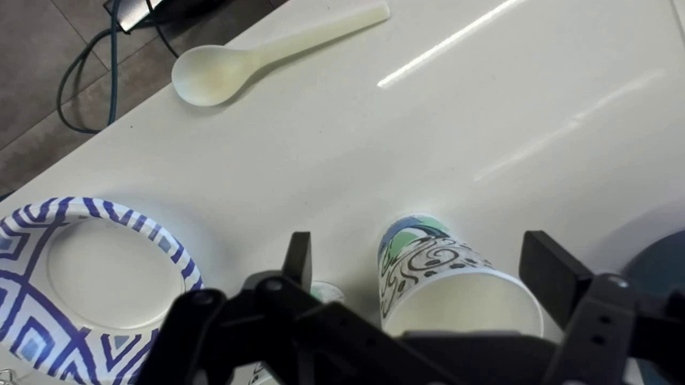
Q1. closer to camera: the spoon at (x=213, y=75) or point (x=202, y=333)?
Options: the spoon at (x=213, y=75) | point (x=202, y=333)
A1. point (x=202, y=333)

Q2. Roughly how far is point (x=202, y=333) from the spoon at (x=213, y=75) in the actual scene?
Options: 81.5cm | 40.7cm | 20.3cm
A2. 20.3cm

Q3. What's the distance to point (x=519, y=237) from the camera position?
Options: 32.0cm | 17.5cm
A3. 32.0cm

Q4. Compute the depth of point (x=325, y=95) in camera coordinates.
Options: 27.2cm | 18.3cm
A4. 27.2cm

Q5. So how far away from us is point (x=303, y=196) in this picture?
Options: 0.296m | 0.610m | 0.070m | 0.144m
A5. 0.296m

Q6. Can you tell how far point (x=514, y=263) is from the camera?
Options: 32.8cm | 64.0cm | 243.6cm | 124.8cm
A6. 32.8cm

